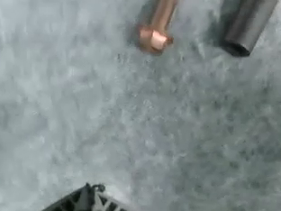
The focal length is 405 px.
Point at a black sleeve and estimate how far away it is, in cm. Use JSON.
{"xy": [248, 19], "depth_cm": 20.5}
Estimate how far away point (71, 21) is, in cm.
22.3
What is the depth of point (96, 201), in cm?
12.2
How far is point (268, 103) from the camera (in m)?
0.215
